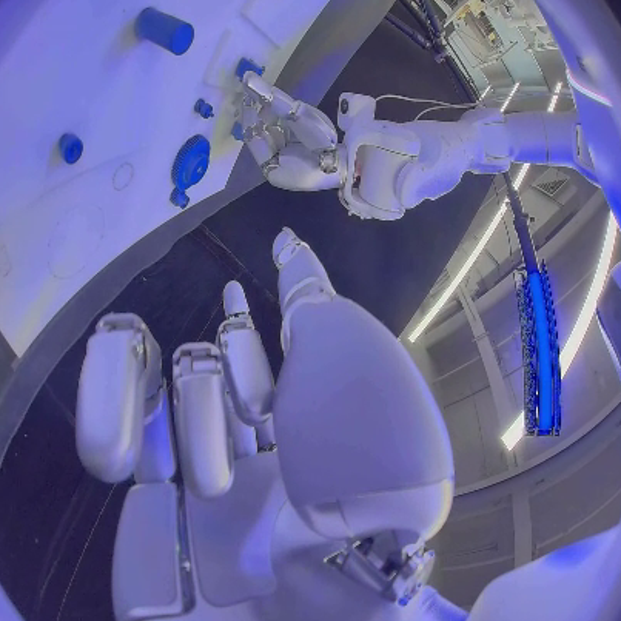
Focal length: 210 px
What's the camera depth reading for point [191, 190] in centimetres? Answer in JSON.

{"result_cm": 27}

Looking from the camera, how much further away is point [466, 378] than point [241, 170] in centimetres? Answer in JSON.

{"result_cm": 187}

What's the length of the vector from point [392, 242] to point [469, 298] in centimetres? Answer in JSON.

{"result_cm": 205}

